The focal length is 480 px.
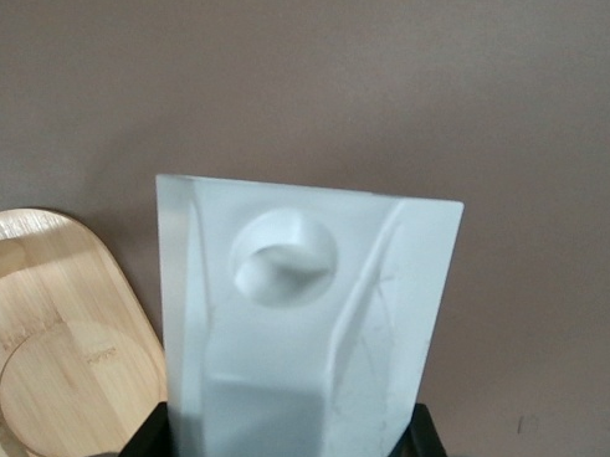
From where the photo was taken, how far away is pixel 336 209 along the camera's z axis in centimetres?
11.3

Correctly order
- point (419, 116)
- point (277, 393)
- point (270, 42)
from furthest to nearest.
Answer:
point (419, 116)
point (270, 42)
point (277, 393)

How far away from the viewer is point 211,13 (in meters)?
0.387

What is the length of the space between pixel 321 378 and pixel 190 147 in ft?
1.022

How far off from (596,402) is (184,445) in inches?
20.98

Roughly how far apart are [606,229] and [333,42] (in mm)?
337

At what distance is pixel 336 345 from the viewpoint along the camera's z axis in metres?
0.113

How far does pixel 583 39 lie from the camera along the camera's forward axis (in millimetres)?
464

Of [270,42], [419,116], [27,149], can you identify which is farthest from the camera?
[419,116]

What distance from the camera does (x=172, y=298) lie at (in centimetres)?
12.1

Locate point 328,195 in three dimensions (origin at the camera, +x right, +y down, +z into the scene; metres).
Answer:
(0.006, -0.007, 0.112)

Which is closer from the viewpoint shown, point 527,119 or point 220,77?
point 220,77

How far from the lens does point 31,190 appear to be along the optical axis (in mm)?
367

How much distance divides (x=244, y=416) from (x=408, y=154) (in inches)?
14.00

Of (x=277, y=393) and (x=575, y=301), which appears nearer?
(x=277, y=393)

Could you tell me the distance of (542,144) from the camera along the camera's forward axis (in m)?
0.463

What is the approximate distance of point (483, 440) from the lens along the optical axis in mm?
474

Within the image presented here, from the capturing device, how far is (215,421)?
11.2cm

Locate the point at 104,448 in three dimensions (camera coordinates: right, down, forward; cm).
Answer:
(-16.2, 17.9, 38.3)

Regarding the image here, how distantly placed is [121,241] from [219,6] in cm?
19.9

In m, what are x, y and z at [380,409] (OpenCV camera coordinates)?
(0.020, 0.049, 0.126)

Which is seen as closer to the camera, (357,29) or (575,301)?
(357,29)

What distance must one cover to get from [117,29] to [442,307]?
1.185 ft
